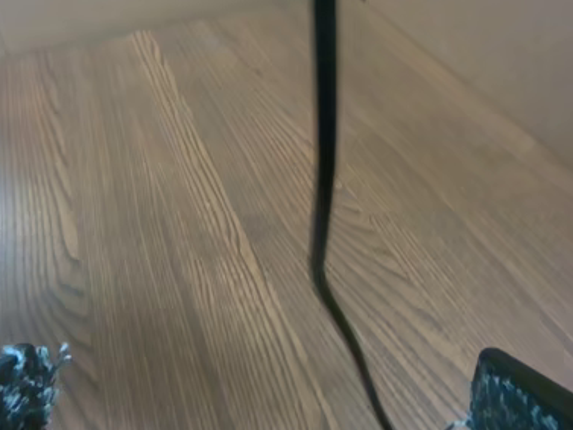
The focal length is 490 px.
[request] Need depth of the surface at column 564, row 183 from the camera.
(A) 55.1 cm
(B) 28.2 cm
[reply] (A)
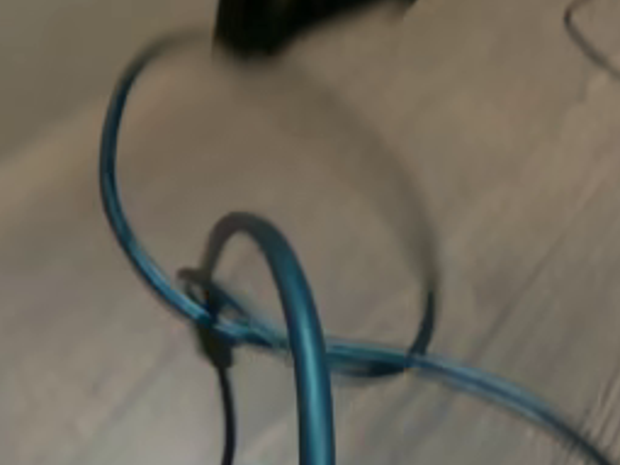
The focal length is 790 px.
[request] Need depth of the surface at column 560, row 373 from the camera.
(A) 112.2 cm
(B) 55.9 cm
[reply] (B)
